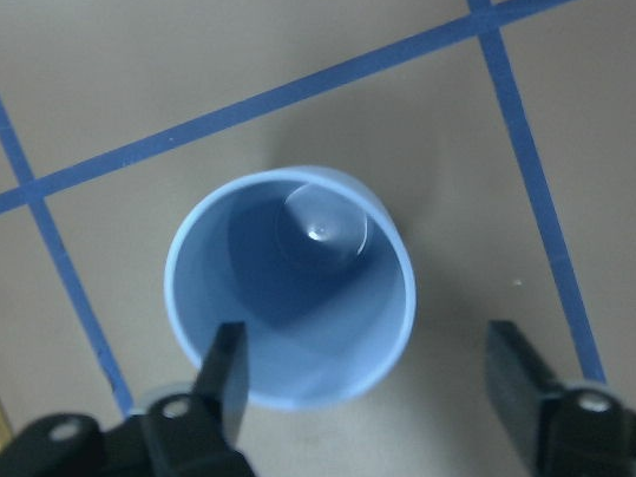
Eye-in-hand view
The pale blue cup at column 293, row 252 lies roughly 0.126 meters from the fingertips.
